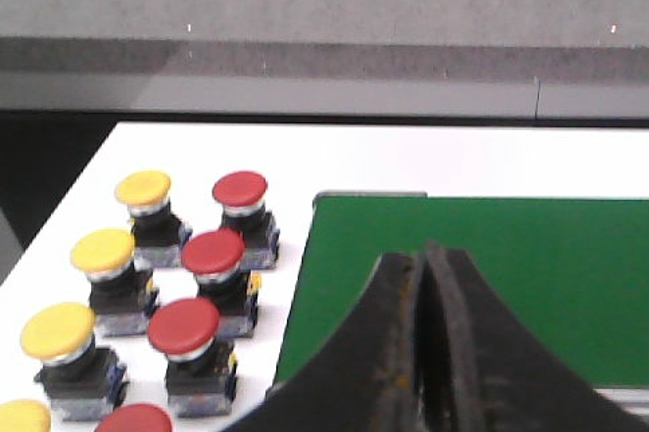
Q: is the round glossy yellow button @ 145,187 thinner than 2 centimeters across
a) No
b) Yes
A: a
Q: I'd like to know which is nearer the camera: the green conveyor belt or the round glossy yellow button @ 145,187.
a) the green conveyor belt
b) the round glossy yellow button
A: a
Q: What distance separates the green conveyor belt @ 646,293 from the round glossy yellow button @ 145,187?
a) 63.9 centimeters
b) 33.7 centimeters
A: b
